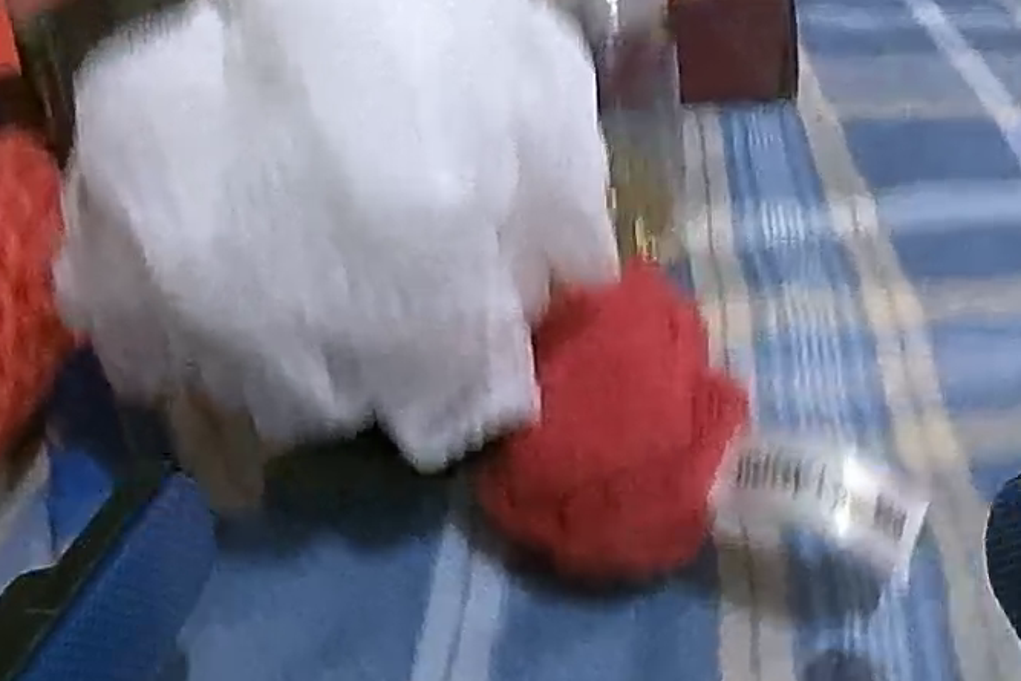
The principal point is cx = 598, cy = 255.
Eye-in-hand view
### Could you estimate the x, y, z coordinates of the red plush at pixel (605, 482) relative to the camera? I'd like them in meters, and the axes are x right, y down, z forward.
(0.002, 0.041, 0.136)

